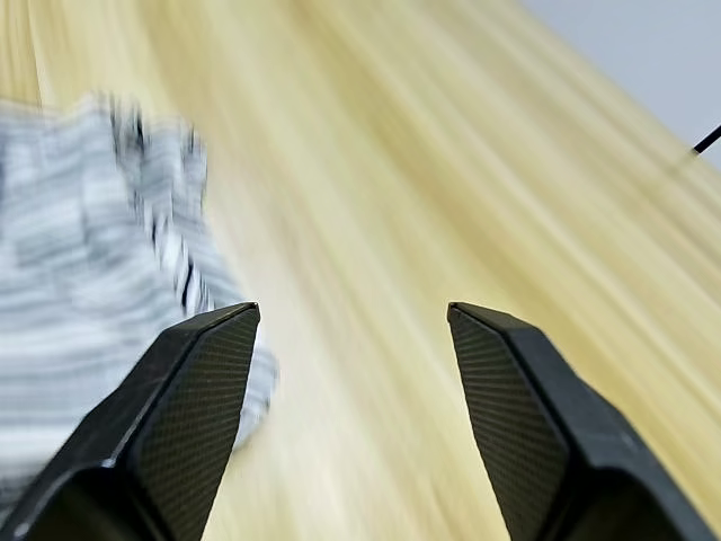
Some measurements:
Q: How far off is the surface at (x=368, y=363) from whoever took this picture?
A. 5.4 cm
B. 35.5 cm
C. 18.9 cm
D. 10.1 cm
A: C
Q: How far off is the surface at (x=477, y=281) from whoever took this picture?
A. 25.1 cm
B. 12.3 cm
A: A
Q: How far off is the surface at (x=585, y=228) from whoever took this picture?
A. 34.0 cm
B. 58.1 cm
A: A
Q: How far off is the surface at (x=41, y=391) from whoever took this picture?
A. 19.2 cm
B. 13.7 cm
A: B
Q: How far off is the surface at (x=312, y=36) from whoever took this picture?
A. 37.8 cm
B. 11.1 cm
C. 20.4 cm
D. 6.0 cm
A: A
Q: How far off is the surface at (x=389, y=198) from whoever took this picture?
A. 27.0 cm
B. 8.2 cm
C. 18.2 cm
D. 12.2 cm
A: A
